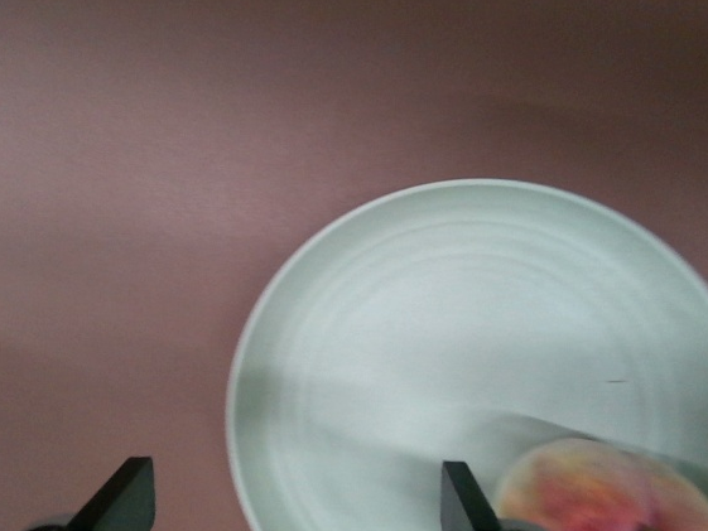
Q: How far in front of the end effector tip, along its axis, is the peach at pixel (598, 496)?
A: approx. 3.7 centimeters
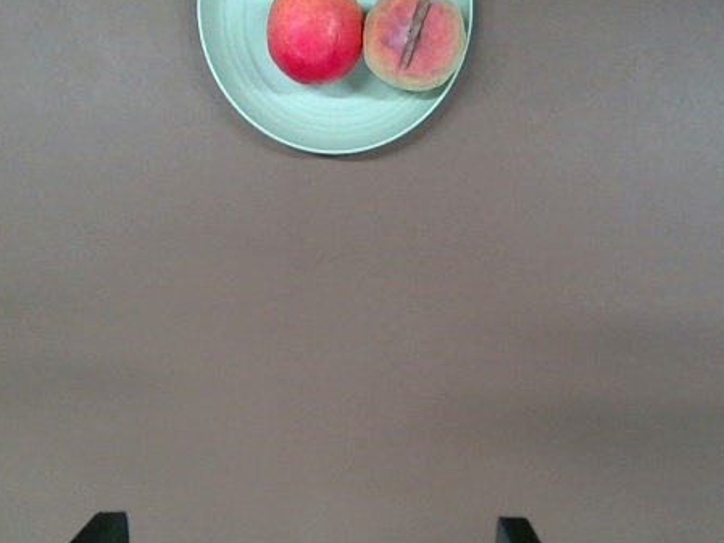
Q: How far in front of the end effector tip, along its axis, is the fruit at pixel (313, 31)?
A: approx. 34.1 centimeters
